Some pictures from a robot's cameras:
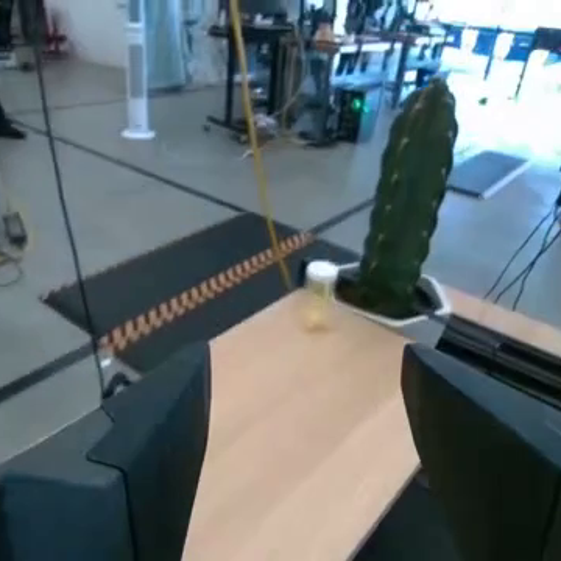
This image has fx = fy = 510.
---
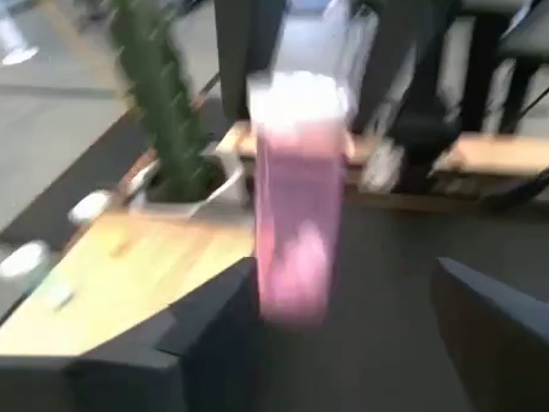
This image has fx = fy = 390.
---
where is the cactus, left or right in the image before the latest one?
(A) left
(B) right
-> B
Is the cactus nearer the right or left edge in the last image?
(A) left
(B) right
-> A
